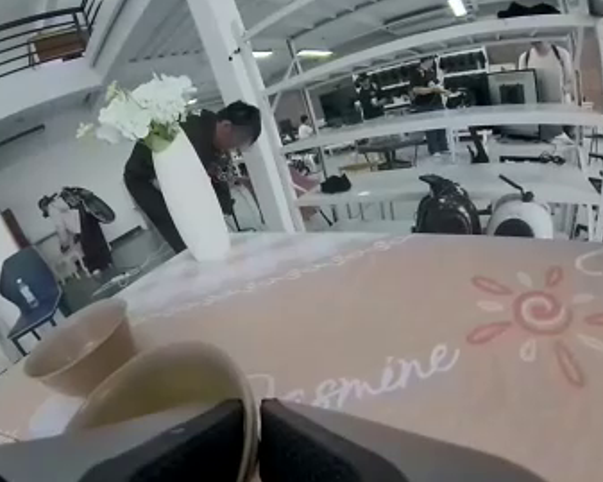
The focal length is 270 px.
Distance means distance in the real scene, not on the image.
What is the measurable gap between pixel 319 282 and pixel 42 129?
5.121 m

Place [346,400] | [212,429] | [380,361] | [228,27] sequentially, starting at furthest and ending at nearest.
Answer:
[228,27], [380,361], [346,400], [212,429]

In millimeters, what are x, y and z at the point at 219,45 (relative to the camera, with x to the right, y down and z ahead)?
(-525, -1392, 1642)

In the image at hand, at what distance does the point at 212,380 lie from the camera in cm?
10.8

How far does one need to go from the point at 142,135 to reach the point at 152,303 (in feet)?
0.708

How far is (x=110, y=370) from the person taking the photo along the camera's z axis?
0.581ft

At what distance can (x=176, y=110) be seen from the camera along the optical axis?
0.286 meters

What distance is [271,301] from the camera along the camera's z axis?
25.6 centimetres

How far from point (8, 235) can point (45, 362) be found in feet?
7.391

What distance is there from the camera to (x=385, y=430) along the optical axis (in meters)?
0.075

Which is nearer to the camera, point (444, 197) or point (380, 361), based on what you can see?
point (380, 361)

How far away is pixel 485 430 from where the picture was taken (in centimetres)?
10.5

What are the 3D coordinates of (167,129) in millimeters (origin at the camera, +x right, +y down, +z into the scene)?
(-172, -151, 319)

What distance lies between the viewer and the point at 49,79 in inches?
92.16

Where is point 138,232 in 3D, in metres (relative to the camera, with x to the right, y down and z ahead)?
(-3.023, -0.217, 4.479)

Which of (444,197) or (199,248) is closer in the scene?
(199,248)

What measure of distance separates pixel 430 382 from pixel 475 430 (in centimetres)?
3.7

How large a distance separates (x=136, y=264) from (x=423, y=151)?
4.246 meters

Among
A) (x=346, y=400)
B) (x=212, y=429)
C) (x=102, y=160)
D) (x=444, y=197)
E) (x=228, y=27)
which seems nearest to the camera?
(x=212, y=429)

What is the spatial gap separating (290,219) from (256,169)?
493 mm

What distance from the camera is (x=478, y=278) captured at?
21.0 centimetres

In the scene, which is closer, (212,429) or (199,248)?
(212,429)

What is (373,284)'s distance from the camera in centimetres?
24.2
